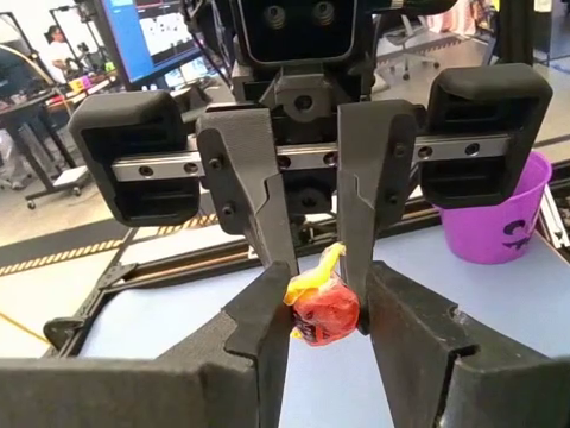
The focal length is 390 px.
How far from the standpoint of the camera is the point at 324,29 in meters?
0.15

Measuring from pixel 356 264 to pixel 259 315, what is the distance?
0.164ft

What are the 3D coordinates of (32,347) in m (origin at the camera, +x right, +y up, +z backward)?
(-1.364, -0.722, -2.087)

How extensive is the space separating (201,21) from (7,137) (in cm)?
455.5

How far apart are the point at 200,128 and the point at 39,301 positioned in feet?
9.39

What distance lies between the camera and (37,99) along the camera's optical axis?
3.90m

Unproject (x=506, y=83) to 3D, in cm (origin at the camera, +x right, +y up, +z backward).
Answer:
(8.2, 4.8, -13.9)

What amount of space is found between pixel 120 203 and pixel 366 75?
123mm

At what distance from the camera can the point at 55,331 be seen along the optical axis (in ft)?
2.11

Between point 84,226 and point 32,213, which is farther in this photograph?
point 32,213

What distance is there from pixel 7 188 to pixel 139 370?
5752 millimetres

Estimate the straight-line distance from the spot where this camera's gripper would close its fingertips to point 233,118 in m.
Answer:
0.07

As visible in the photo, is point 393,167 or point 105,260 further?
point 105,260

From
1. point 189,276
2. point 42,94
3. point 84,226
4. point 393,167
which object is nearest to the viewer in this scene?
point 393,167

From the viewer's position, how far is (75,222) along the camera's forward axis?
343.8 centimetres

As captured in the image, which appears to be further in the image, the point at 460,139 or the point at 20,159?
the point at 20,159

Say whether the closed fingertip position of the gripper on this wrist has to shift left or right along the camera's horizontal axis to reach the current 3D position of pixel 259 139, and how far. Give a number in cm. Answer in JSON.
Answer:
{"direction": "left", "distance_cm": 2.2}

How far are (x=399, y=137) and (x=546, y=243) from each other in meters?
0.49

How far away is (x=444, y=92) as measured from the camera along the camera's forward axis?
155 mm

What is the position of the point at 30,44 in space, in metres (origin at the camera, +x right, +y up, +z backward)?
(-2.600, 1.729, -3.969)

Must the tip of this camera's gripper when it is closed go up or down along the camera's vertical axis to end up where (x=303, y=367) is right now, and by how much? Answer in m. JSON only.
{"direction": "down", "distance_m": 0.166}

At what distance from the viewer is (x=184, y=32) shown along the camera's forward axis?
1316mm

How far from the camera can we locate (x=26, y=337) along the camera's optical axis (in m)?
2.19

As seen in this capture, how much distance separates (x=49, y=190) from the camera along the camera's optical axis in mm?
4114

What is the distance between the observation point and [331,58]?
0.533 ft

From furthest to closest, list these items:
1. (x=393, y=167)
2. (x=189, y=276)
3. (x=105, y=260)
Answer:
(x=105, y=260) → (x=189, y=276) → (x=393, y=167)

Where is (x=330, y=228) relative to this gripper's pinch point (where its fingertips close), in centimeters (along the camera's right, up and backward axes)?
(6.5, -0.5, -54.8)
